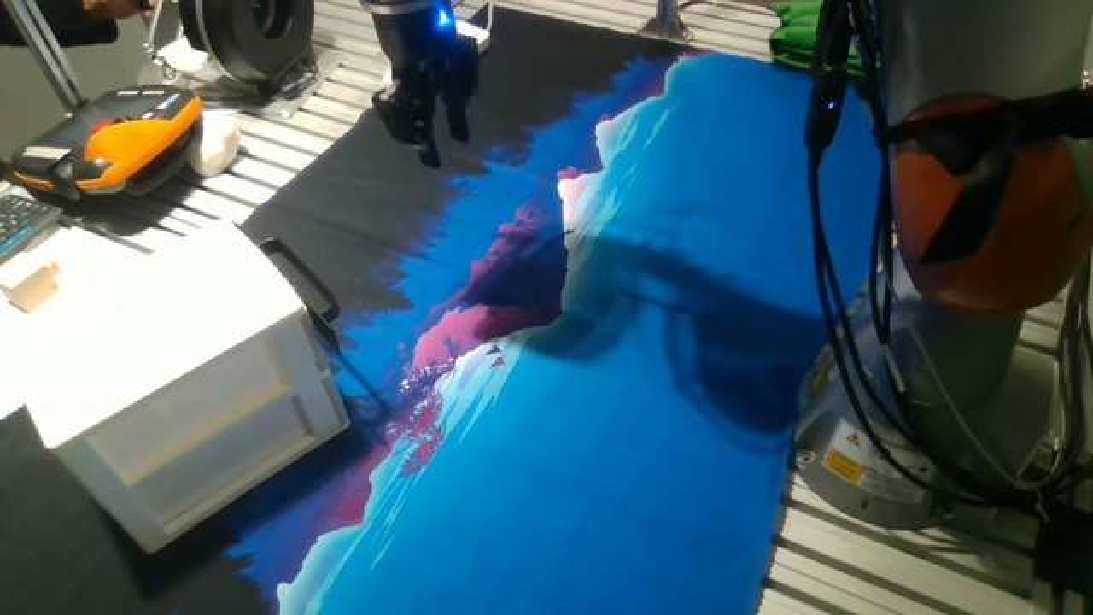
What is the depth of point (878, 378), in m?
0.677
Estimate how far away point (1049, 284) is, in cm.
48.1
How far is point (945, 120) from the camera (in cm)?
47.8
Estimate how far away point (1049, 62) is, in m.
0.442
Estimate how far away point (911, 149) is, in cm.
50.1
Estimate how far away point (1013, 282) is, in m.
0.486
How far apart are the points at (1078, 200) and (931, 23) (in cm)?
13.5
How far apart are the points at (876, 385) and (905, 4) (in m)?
0.330
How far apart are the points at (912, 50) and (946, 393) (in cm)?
29.9
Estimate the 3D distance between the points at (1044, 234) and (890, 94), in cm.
12.8
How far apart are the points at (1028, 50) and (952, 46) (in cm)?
4.0
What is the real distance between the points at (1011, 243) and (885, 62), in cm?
14.2
